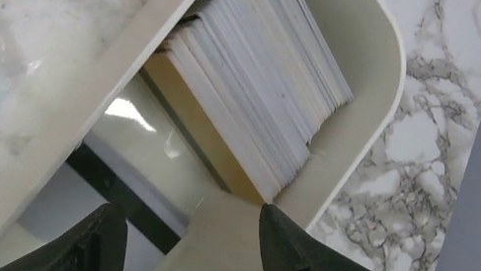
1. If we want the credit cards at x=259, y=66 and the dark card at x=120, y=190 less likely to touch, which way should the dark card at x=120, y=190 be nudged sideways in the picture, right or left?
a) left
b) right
a)
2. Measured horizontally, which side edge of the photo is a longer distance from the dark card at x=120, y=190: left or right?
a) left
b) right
b)
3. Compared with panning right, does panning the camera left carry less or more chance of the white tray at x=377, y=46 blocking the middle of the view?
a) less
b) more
a)
